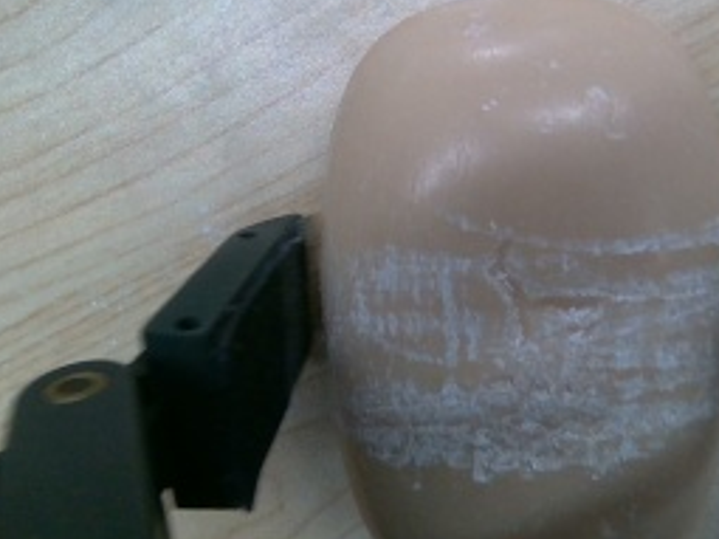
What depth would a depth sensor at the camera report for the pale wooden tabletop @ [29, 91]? 10.7 cm
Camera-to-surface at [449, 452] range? 7.2 cm
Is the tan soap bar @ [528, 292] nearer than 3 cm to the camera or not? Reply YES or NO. NO
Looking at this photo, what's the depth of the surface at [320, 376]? 10.0 cm
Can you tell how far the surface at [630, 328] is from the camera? 6.5 cm
